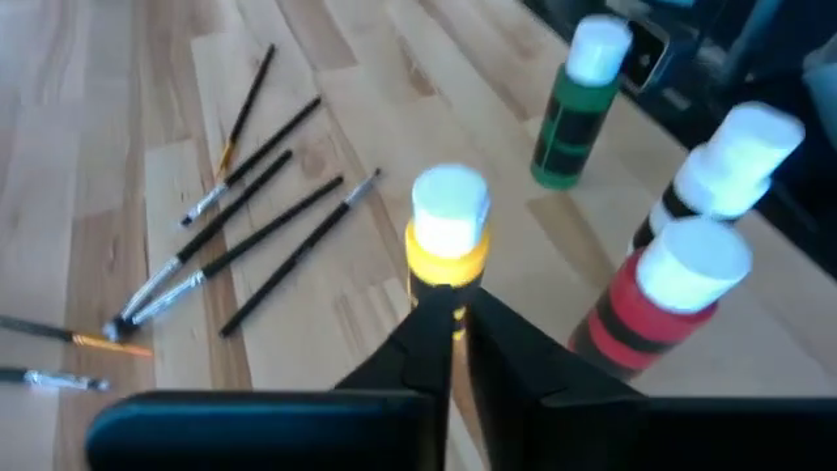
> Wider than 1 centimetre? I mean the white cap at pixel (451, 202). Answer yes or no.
Yes
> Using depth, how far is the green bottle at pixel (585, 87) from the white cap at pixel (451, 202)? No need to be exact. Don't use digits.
Thirteen centimetres
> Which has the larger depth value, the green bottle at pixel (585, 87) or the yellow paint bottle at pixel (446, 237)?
The green bottle
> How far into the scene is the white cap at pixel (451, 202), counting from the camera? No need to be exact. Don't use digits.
Fourteen centimetres
